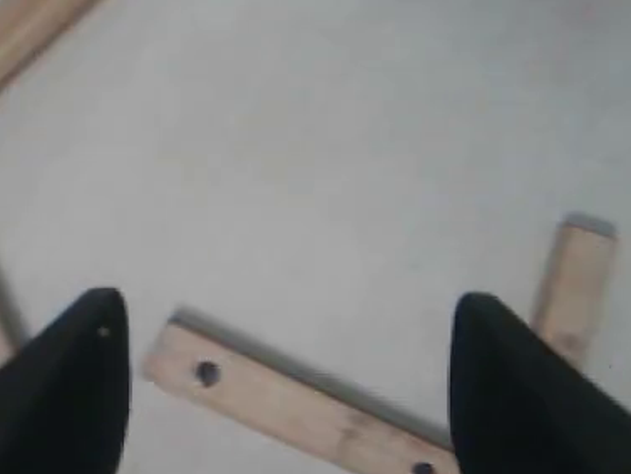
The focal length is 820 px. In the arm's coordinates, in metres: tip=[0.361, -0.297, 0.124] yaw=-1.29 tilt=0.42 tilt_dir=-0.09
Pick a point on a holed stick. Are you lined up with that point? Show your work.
Holed stick: at (312, 409)
Going straight down, the gripper lands at: (222, 248)
Error right in the picture ≈ 0.026 m
Error up in the picture ≈ -0.047 m
Picture right, in the arm's axes = (cos(yaw), sin(yaw)) = (cos(-1.29), sin(-1.29)) = (0.277, -0.961)
Picture up, in the arm's axes = (-sin(yaw), cos(yaw)) = (0.961, 0.277)
Move = error right * picture right + error up * picture up = 0.026 * (0.277, -0.961) + (-0.047) * (0.961, 0.277) = (-0.038, -0.038) m
New position = tip + move = (0.361, -0.297) + (-0.038, -0.038) = (0.323, -0.335) m
Length of the move = sqrt((-0.038)^2 + (-0.038)^2) = 0.054 m
Lined up (within 0.02 m)? 0.054 >= 0.02, so no
